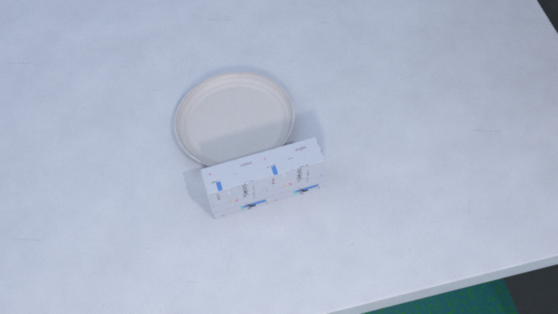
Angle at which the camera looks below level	56°
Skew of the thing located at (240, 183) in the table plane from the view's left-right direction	16°
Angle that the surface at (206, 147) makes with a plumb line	90°
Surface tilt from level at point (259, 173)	1°
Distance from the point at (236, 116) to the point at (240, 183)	16 centimeters
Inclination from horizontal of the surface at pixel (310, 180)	90°
